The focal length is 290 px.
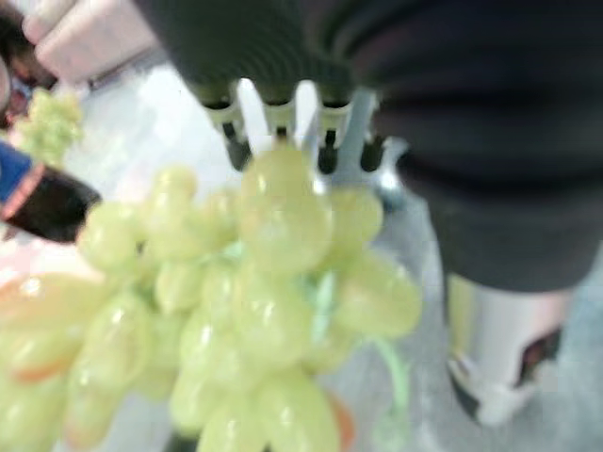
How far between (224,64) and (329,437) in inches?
4.55

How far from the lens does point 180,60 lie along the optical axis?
0.254 ft

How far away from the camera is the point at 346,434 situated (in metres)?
0.120

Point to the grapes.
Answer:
(273, 282)

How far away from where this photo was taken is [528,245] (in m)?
0.054

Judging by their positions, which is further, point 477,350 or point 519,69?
point 477,350

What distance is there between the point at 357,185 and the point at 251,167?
0.313ft

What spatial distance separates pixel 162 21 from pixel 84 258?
0.103 meters

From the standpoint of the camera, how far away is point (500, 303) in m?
0.067

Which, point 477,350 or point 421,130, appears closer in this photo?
point 421,130

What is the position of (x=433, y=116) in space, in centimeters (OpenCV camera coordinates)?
(2.1, -2.2, 5.0)

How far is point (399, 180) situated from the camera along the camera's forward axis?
2.51 inches

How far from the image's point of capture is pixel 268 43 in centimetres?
7.0

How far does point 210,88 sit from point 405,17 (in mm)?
67

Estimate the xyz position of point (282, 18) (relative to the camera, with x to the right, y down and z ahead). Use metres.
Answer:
(-0.005, -0.046, 0.061)

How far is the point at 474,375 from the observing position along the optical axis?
0.276 feet

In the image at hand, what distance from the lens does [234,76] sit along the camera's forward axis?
8.5 cm
